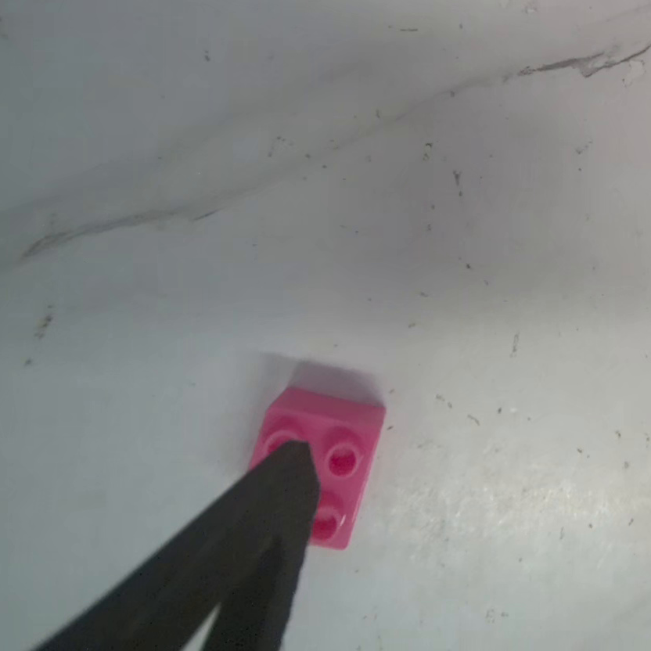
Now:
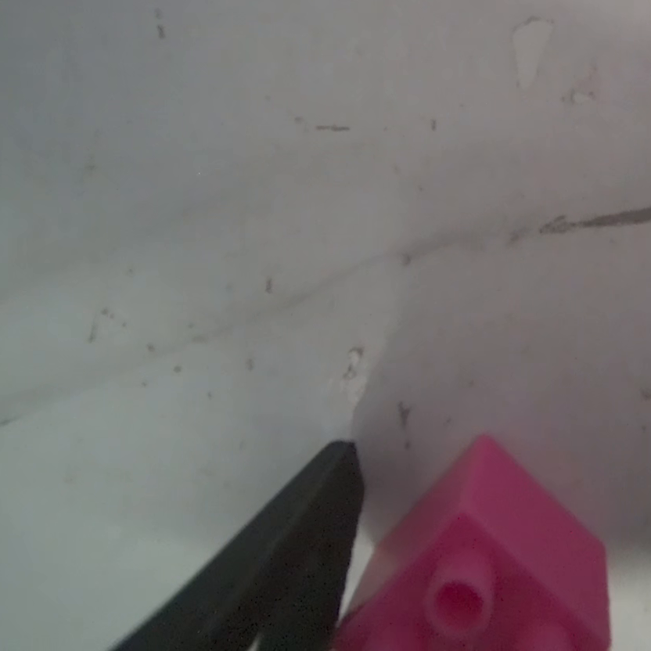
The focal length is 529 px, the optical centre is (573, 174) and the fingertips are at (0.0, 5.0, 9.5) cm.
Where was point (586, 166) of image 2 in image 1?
[538, 42]
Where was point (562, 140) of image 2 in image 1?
[526, 30]
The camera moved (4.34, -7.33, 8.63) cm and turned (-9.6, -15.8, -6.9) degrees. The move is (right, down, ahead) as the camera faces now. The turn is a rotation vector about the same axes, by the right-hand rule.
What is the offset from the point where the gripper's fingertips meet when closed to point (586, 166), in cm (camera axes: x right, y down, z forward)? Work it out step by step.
Same point in image 1: (538, 42)
Lens distortion: small
Corrected for the turn = (538, 42) rotated by (9.6, 15.8, 6.9) degrees = (711, -57)
Parallax in y = -57 - 166 = -223 px
Pixels from centre = -57 - 174 = -231 px
Depth = (focal length · move down - pixels from centre · move ahead) / parallax = (529 · (-7.33) - (-231) · 8.63) / (-223) = (-3877.57 - (-1993.53)) / (-223) = -1884.04 / (-223) = 8.4 cm
Right of the camera = (x - centre x) · depth / focal length = (586 - 573) · 8.4 / 529 = 0.2 cm
Down from the camera = (y - centre y) · depth / focal length = (166 - 174) · 8.4 / 529 = -0.1 cm
From the fingertips = (right, down, depth) - fingertips = (0.2, -0.1, 8.4) - (0.0, 5.0, 9.5) = (0.2, -5.1, -1.1) cm
Between the fingers? no
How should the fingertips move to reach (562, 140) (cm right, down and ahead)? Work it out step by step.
Same point in image 1: (526, 30)
Lens distortion: small, but non-square pixels can throw off triangulation
Estimated depth ≈ 9.1 cm
Right of the camera = (x - centre x) · depth / focal length = (562 - 573) · 9.1 / 529 = -0.2 cm
Down from the camera = (y - centre y) · depth / focal length = (140 - 174) · 9.1 / 529 = -0.6 cm
From the fingertips = (right, down, depth) - fingertips = (-0.2, -0.6, 9.1) - (0.0, 5.0, 9.5) = (-0.2, -5.6, -0.4) cm
Between the fingers? no
